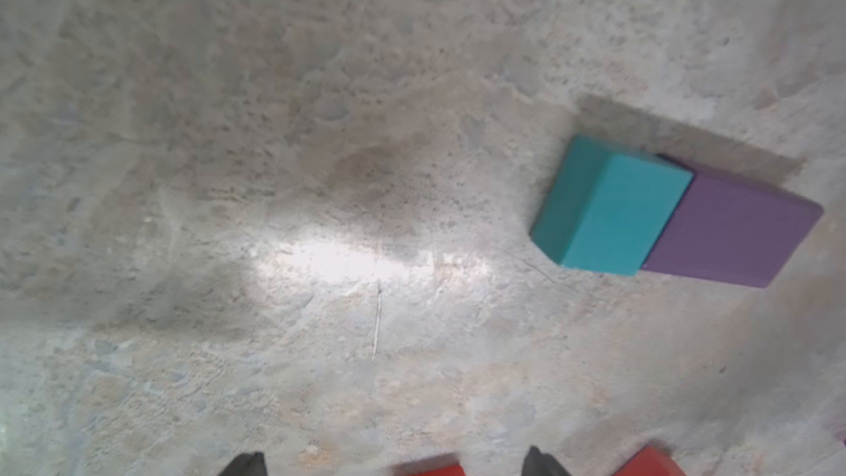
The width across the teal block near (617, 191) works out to 32 mm.
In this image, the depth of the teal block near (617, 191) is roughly 101 mm.
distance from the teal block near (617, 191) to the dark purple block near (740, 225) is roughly 49 mm
